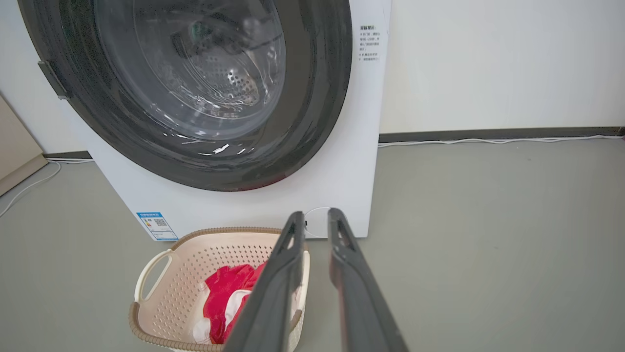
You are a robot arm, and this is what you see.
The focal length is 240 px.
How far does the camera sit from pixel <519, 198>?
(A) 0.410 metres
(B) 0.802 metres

B

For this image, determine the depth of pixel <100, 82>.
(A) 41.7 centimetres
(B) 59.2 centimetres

A

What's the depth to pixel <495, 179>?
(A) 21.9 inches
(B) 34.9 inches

B

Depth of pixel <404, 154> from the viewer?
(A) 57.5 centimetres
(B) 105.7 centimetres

B

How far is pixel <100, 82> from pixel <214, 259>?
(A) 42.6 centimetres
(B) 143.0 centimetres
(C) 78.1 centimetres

A

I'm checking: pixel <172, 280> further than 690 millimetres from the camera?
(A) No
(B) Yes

A

